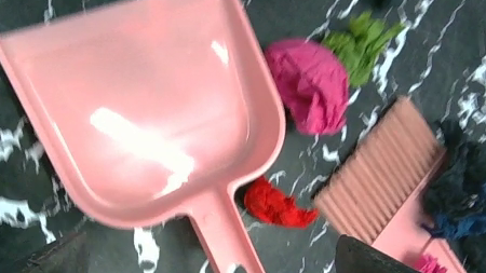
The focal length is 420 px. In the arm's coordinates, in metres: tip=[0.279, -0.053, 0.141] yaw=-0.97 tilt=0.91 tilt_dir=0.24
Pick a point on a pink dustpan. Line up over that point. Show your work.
Pink dustpan: at (149, 96)
Going straight down, the gripper lands at: (142, 220)
Offset right in the picture: about 0.011 m
Offset up in the picture: about 0.073 m
Picture right, in the arm's axes = (cos(yaw), sin(yaw)) = (cos(-0.97), sin(-0.97)) = (0.565, -0.825)
Picture up, in the arm's axes = (-sin(yaw), cos(yaw)) = (0.825, 0.565)
Move = offset right * picture right + offset up * picture up = 0.011 * (0.565, -0.825) + 0.073 * (0.825, 0.565) = (0.066, 0.032) m
Goal = tip + move = (0.279, -0.053) + (0.066, 0.032) = (0.345, -0.021) m
Length of the move = sqrt(0.066^2 + 0.032^2) = 0.073 m
Already lined up (within 0.02 m)? 0.073 >= 0.02, so no
